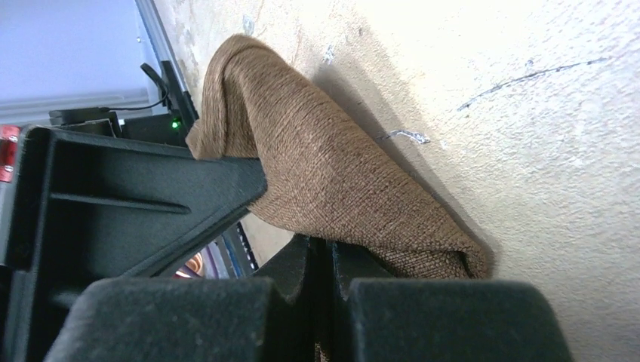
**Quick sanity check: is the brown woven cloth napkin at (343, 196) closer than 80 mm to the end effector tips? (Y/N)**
Y

